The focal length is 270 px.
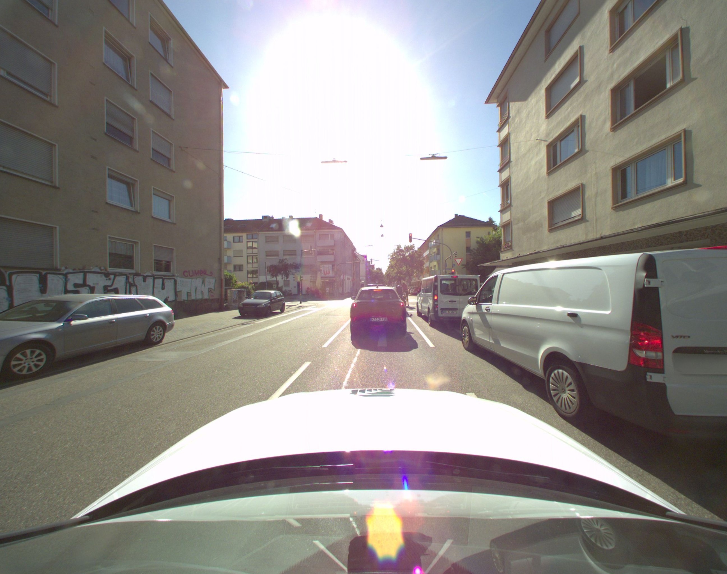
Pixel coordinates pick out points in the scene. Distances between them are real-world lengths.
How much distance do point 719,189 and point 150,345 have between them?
50.5 feet

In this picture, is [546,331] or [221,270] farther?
[221,270]

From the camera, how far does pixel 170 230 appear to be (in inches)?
556

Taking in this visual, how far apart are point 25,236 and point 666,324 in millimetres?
14690

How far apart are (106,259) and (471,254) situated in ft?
148

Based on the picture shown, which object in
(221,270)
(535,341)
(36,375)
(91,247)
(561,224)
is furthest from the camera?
(221,270)

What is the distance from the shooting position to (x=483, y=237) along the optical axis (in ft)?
163

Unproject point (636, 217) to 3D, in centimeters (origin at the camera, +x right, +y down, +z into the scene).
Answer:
(864, -216, 876)

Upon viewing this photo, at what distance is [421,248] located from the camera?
251 ft

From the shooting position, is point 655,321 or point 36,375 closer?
point 655,321

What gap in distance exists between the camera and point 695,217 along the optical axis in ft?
20.4

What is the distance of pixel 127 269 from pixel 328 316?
9.03m

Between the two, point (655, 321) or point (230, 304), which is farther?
point (230, 304)

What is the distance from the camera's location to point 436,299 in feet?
32.2

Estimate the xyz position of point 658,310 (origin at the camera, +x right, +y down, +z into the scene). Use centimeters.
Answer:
(249, 21, 233)

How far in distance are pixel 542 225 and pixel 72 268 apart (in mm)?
19994

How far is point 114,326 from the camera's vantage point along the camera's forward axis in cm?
661

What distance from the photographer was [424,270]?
2445 inches

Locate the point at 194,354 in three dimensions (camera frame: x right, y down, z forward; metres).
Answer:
(-4.14, 1.63, 6.47)

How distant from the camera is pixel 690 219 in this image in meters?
6.37

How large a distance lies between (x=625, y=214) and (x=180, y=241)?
64.8ft

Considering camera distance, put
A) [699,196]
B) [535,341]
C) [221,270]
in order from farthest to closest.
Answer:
[221,270] > [699,196] > [535,341]

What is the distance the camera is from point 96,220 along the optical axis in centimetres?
1045
